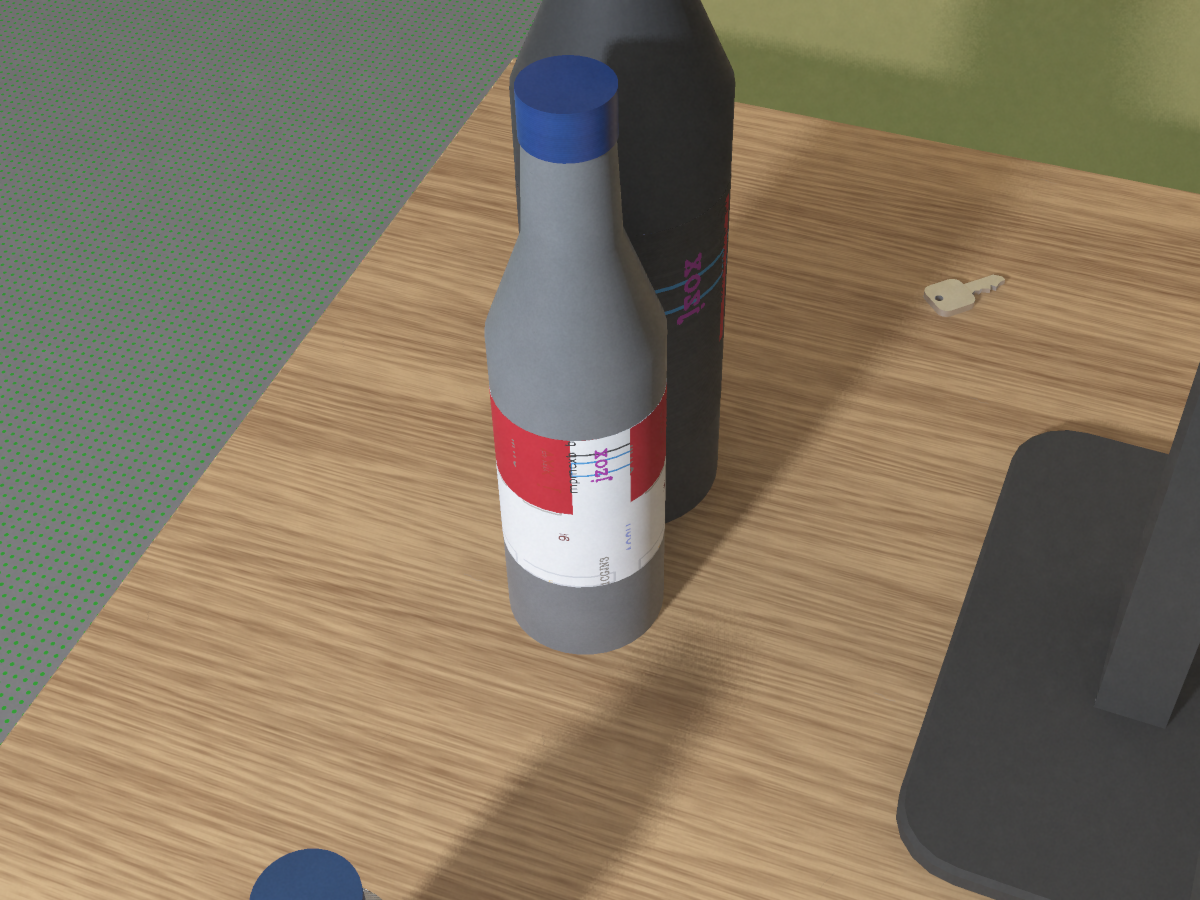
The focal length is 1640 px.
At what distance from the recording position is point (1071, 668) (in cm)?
59.5

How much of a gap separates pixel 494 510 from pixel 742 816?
0.559 feet

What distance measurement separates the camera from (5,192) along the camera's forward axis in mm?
2022

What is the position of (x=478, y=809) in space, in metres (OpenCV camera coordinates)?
(-0.042, 0.125, 0.571)

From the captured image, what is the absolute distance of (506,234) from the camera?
79.2 cm

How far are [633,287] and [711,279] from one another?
0.08 m

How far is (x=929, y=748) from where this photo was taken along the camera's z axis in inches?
22.55

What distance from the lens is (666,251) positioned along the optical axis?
0.56m

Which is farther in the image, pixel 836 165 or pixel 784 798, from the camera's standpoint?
pixel 836 165

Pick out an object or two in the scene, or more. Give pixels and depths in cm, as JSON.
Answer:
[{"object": "bottle", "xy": [577, 377], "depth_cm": 51.5}]

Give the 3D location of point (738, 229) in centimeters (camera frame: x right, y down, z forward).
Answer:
(6.7, -10.6, 79.1)

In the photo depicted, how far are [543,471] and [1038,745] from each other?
0.651 feet

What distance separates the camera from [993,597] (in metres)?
0.62

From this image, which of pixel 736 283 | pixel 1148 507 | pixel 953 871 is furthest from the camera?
pixel 736 283

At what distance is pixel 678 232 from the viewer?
0.56m

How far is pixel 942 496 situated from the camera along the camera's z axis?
668 millimetres

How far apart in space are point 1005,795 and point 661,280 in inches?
8.34

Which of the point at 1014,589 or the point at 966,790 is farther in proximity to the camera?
the point at 1014,589
